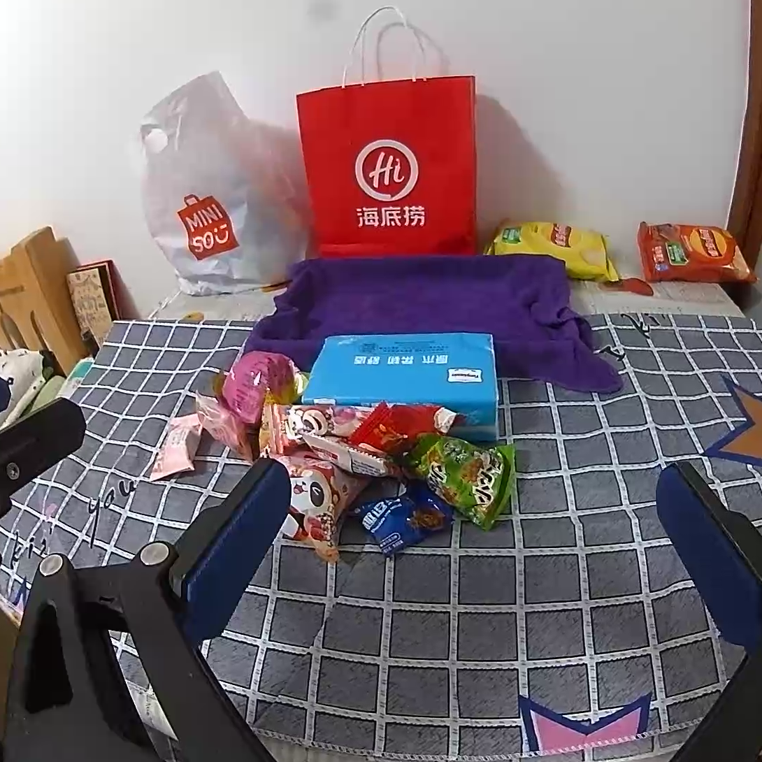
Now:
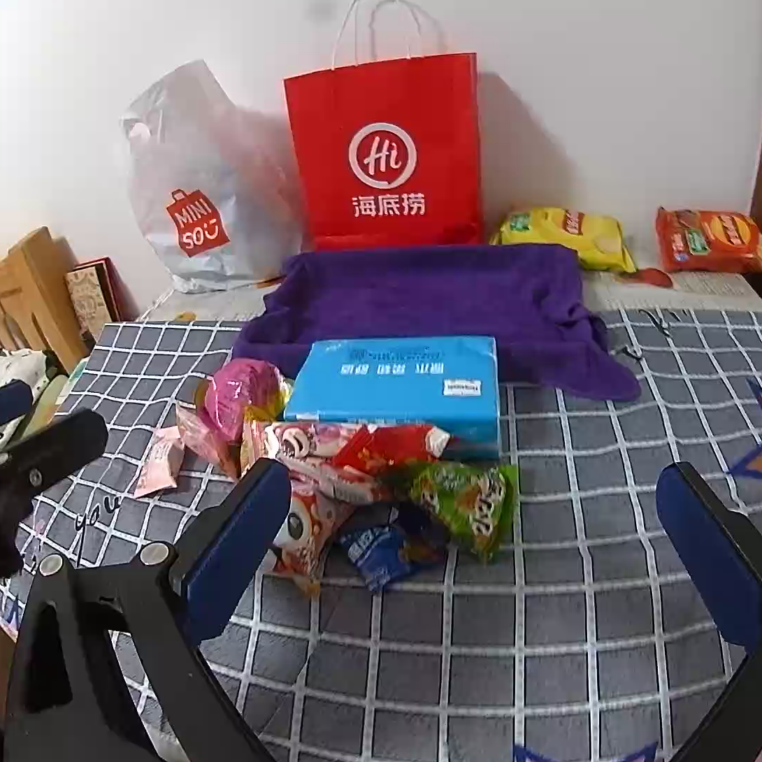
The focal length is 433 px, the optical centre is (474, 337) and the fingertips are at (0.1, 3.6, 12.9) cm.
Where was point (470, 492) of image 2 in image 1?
[473, 465]
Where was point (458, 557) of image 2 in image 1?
[463, 526]
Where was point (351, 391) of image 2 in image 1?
[365, 378]
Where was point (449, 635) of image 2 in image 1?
[456, 594]
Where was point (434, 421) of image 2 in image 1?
[440, 403]
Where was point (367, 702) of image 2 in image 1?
[381, 660]
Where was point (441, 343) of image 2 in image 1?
[444, 338]
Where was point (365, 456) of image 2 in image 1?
[381, 431]
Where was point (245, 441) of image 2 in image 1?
[265, 423]
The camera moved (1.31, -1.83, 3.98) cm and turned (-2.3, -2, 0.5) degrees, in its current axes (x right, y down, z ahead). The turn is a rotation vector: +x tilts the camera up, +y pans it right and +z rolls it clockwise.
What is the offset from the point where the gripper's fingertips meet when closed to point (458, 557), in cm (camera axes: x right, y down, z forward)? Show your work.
Match in image 1: (463, 526)
Lens distortion: too large to triangulate
Depth by eye: about 24.7 cm
Right of the camera: about -1.0 cm
Down from the camera: about 13.8 cm
From the fingertips = (right, down, depth) - fingertips = (-1.0, 13.8, 24.7) - (0.1, 3.6, 12.9) = (-1.1, 10.2, 11.8) cm
Between the fingers? no
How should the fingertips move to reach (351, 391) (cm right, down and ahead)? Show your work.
Match in image 1: (365, 378)
Lens distortion: small
With the camera's turn undone = (365, 378) rotated by (2.3, 2, -0.5) degrees = (382, 361)
Shift in x = 382 - 351 = 31 px
Pixels from centre = 382 - 474 = -92 px
Depth = (focal length * move right - pixels from centre * move ahead) / shift = (433 * 1.31 - (-92) * 3.98) / 31 = (567.23 - (-366.16)) / 31 = 933.39 / 31 = 30.1 cm
Right of the camera: about -8.8 cm
Down from the camera: about 3.8 cm
From the fingertips = (right, down, depth) - fingertips = (-8.8, 3.8, 30.1) - (0.1, 3.6, 12.9) = (-8.9, 0.2, 17.2) cm
Between the fingers? no
